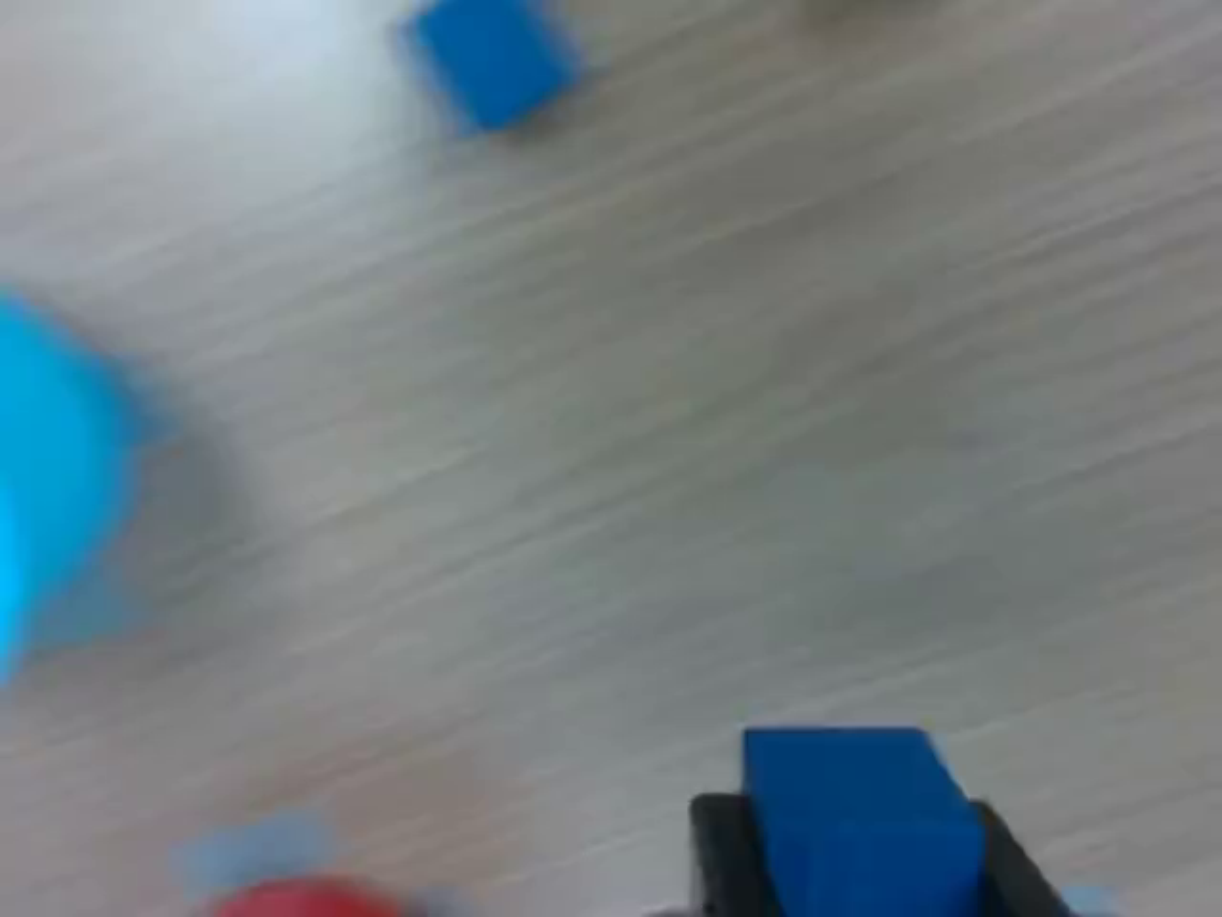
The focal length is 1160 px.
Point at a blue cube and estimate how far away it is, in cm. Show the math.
Pixel: (871, 831)
Opposite edges: (757, 822), (978, 822)
Size in pixels = 978 - 757 = 221 px
Actual size ≈ 2.6 cm
Depth = focal length * actual size / size in pixels = 1160 * 2.6 / 221 = 13.6 cm
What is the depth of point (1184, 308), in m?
0.266
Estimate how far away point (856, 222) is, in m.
0.263
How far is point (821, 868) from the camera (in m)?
0.137
